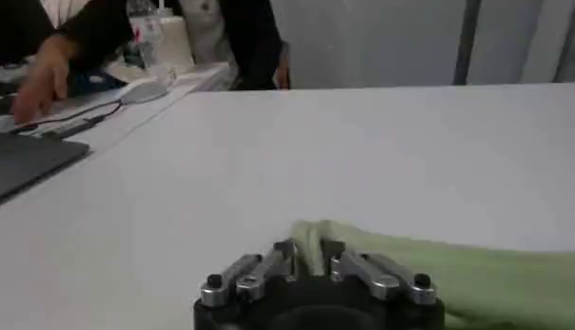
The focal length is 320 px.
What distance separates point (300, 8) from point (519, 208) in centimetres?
170.3

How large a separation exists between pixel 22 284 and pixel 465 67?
1.945 m

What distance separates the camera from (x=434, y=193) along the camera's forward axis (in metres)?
0.304

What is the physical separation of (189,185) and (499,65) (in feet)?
6.080

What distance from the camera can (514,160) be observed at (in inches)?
13.45

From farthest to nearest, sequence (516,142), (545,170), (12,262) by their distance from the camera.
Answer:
(516,142), (545,170), (12,262)

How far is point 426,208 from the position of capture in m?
0.286

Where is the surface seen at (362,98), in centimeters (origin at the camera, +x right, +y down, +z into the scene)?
(13.1, -11.6, 55.2)

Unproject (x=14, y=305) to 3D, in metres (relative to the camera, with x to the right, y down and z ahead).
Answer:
(-0.206, 0.106, 0.236)

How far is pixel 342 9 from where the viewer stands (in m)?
1.681

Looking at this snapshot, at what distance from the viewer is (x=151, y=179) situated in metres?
0.379

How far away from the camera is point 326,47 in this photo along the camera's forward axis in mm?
1788

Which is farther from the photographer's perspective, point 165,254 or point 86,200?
point 86,200

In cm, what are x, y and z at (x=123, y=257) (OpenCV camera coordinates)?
(-14.2, 8.0, 27.0)

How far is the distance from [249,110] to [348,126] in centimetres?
18.7

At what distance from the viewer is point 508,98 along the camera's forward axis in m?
0.492

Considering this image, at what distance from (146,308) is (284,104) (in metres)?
0.415

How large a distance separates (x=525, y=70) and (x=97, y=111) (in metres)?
1.903

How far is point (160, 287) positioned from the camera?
0.780 feet

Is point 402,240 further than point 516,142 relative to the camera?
No

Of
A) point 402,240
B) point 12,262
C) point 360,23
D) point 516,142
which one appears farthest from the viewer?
point 360,23

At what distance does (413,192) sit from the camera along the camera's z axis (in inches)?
12.17
